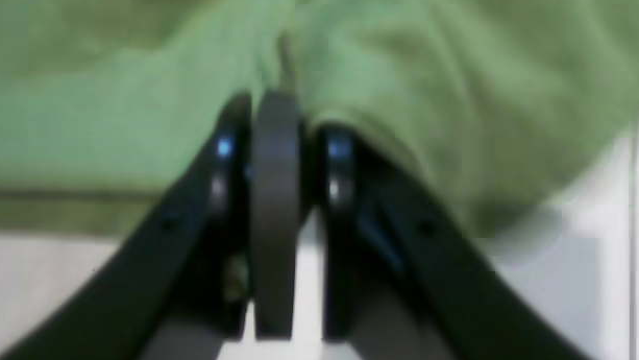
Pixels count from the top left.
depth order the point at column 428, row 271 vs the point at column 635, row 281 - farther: point at column 635, row 281
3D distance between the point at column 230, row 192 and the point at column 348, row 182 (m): 0.019
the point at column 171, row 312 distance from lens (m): 0.069
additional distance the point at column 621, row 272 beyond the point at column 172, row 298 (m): 0.092
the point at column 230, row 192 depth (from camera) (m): 0.091
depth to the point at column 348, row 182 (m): 0.091
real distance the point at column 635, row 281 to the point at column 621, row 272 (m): 0.004
